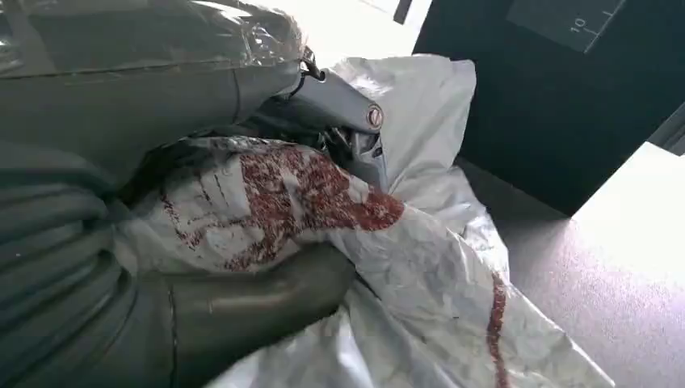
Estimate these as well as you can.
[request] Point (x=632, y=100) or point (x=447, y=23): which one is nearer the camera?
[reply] point (x=632, y=100)
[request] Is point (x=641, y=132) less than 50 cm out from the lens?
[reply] yes
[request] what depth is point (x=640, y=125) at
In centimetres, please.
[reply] 19.5 cm
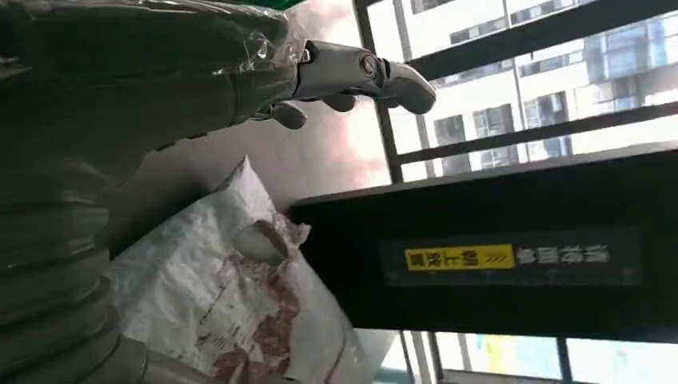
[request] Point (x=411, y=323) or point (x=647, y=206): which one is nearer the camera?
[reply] point (x=647, y=206)
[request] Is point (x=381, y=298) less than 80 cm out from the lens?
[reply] yes
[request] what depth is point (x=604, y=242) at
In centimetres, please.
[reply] 26.5 cm
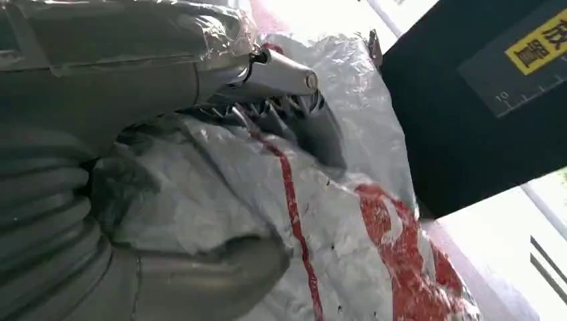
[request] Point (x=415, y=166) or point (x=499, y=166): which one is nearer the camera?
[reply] point (x=499, y=166)
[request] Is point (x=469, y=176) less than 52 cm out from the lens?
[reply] yes
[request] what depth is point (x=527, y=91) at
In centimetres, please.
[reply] 20.8 cm
